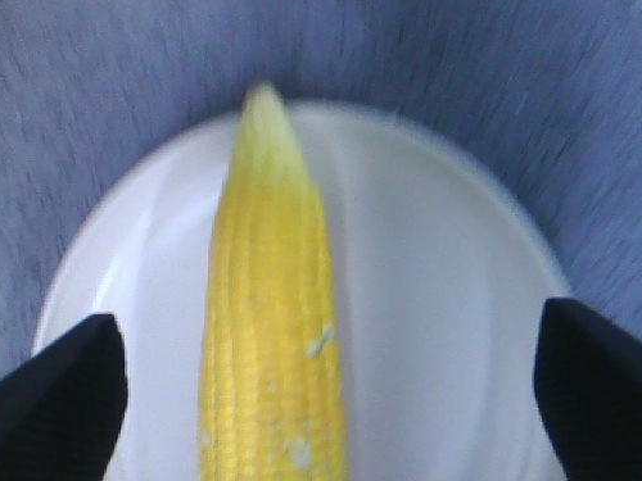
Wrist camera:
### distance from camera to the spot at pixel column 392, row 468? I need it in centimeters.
roughly 23.7 centimeters

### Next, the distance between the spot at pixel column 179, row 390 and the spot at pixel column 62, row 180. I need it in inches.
roughly 4.1 inches

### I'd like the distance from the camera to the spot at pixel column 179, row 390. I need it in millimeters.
roughly 252 millimeters

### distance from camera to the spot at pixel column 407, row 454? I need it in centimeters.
roughly 23.6 centimeters

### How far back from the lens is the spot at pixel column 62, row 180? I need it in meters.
roughly 0.276 meters

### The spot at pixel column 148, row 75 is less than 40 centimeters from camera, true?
yes

